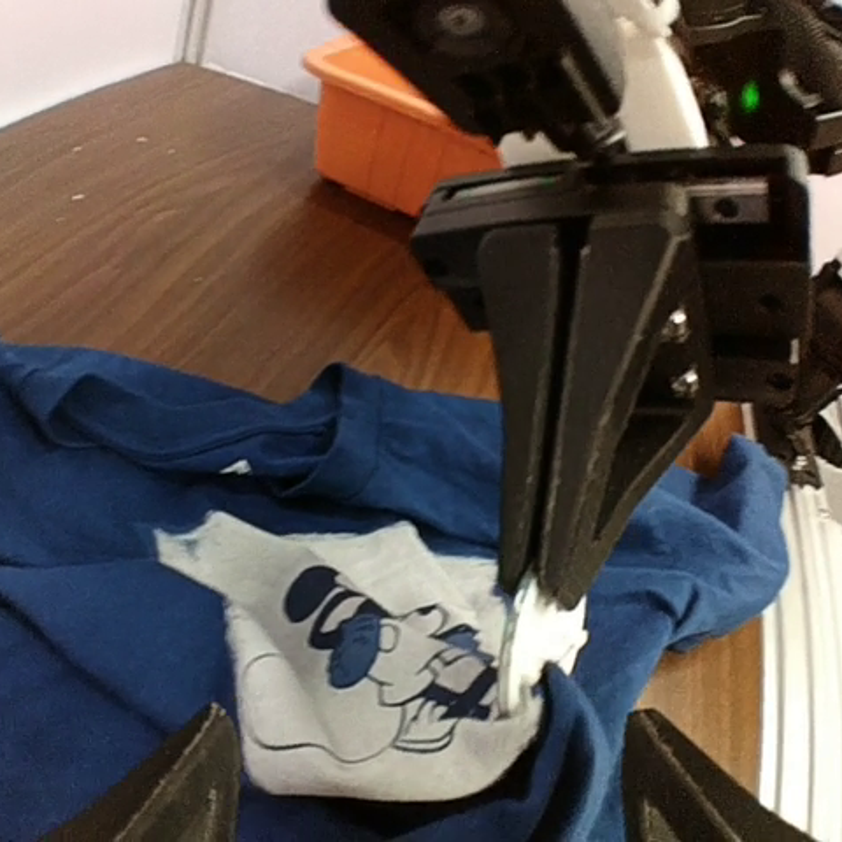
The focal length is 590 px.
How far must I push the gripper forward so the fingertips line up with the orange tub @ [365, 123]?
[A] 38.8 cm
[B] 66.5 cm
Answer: A
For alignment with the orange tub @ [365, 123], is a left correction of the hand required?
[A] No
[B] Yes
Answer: B
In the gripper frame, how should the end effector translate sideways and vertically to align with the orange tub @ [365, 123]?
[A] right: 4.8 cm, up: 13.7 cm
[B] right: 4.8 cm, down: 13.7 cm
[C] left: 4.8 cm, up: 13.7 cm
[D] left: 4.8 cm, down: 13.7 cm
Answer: C
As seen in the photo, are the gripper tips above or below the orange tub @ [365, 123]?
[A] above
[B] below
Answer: B
